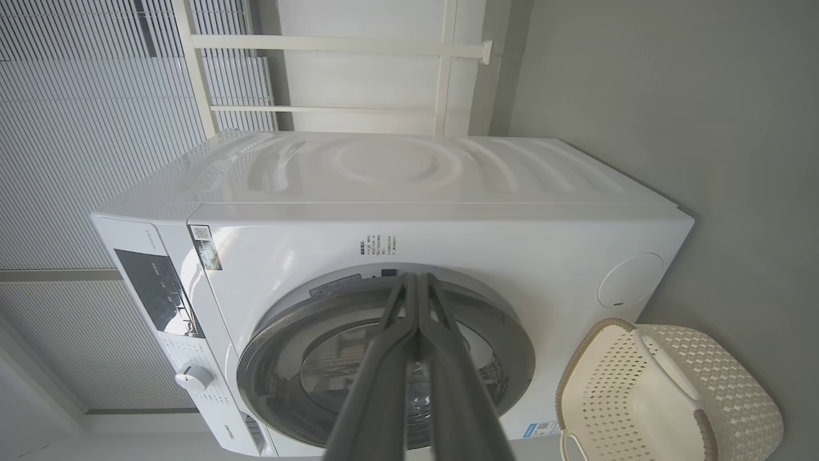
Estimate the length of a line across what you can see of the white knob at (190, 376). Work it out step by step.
Physical span ≈ 5.4 cm
Opposite edges: (178, 370), (208, 385)
Span in the image = √((208 − 178)² + (385 − 370)²) = 34 px
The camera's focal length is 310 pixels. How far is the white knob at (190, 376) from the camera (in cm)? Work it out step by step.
Distance = focal length × physical span ÷ span in the image = 310 × 5.4 ÷ 34 = 49.2 cm
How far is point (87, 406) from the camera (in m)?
1.94
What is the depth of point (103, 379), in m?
1.81
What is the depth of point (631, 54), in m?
0.58
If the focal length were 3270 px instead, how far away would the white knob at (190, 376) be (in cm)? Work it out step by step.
Distance = focal length × physical span ÷ span in the image = 3270 × 5.4 ÷ 34 = 519.4 cm
